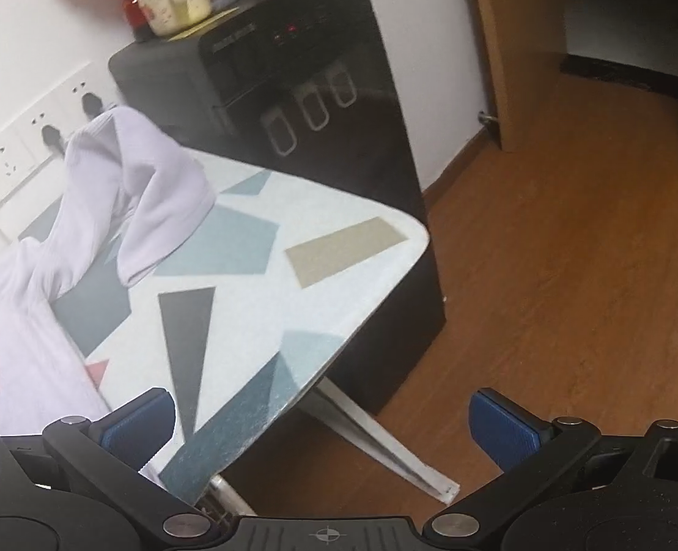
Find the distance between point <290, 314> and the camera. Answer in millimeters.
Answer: approx. 307 mm
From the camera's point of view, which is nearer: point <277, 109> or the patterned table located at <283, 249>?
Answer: the patterned table located at <283, 249>
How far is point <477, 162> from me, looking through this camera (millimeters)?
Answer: approx. 1681 mm
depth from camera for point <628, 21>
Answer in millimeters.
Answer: approx. 1639 mm
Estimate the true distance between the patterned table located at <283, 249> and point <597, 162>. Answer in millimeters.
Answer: approx. 1569 mm
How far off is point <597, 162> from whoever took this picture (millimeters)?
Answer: approx. 1483 mm
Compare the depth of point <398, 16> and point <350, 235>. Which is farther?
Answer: point <398, 16>
